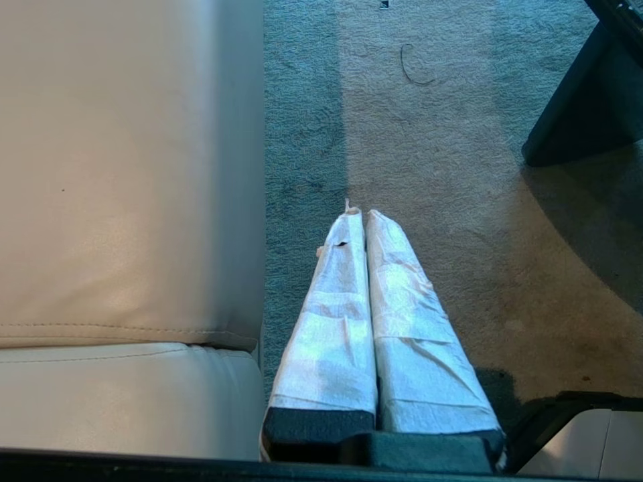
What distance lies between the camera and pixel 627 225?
2.245 ft

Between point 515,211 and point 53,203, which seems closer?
point 53,203

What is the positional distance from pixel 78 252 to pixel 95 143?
0.068 metres

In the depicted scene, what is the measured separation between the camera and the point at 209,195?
10.91 inches

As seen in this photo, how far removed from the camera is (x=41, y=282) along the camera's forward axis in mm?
248

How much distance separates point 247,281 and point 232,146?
4.06 inches

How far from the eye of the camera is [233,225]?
12.09 inches

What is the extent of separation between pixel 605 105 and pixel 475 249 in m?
0.260

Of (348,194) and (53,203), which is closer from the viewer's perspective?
(53,203)

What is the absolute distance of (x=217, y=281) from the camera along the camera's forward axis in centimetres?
27.4

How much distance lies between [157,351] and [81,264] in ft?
0.222

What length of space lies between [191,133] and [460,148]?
56.1cm

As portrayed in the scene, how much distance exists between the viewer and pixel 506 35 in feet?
2.597

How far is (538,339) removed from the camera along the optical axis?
64.4 cm

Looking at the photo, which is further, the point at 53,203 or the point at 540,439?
the point at 540,439

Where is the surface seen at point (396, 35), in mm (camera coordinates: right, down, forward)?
(137, -378, 801)

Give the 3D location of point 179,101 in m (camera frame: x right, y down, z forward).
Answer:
(-0.092, -0.090, 0.280)

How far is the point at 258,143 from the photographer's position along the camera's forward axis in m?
0.445

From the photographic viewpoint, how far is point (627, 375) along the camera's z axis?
626mm

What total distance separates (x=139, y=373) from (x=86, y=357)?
0.031m

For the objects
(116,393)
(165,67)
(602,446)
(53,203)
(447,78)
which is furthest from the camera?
(447,78)

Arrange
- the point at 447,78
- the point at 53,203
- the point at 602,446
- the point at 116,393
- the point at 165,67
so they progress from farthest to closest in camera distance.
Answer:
the point at 447,78
the point at 602,446
the point at 165,67
the point at 53,203
the point at 116,393

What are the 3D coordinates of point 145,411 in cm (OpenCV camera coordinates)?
(-9.5, 9.1, 23.0)
